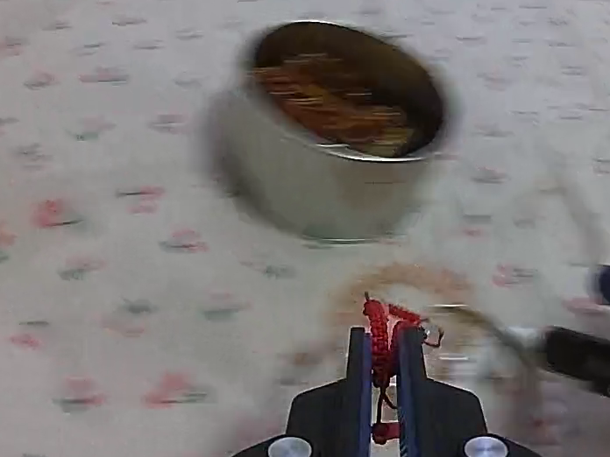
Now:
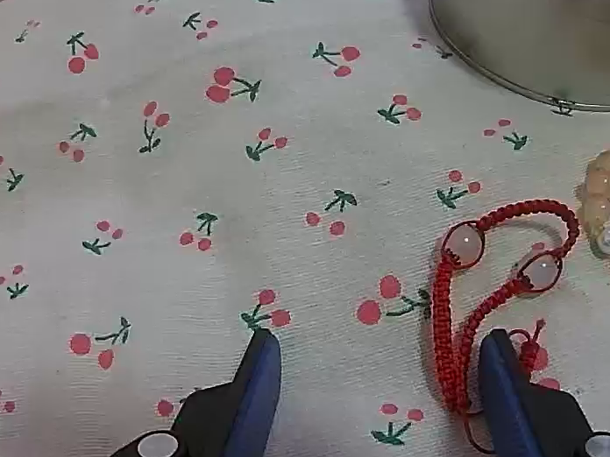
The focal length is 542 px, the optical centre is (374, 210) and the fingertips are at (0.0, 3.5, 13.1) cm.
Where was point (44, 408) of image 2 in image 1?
out of view
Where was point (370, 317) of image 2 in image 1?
[158, 405]
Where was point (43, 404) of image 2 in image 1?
out of view
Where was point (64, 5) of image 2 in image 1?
out of view
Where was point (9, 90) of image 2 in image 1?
out of view
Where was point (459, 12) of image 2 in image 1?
[242, 160]
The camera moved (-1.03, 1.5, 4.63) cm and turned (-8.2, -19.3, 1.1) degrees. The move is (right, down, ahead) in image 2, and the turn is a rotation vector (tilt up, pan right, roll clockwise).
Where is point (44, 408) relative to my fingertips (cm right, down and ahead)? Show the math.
Same point in image 1: out of view, so can't triangulate
Depth by eye: about 11.1 cm
Right of the camera: about -8.3 cm
Down from the camera: about 5.0 cm
From the fingertips = (right, down, depth) - fingertips = (-8.3, 5.0, 11.1) - (0.0, 3.5, 13.1) = (-8.3, 1.5, -2.0) cm
Between the fingers? no
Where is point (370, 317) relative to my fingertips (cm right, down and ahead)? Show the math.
Same point in image 1: (158, 405)
Lens distortion: too large to triangulate
Depth by eye: about 13.1 cm
Right of the camera = (x - centre x) * depth / focal length = (370 - 374) * 13.1 / 542 = -0.1 cm
Down from the camera = (y - centre y) * depth / focal length = (317 - 210) * 13.1 / 542 = 2.6 cm
From the fingertips = (right, down, depth) - fingertips = (-0.1, 2.6, 13.1) - (0.0, 3.5, 13.1) = (-0.1, -0.9, 0.0) cm
Between the fingers? yes
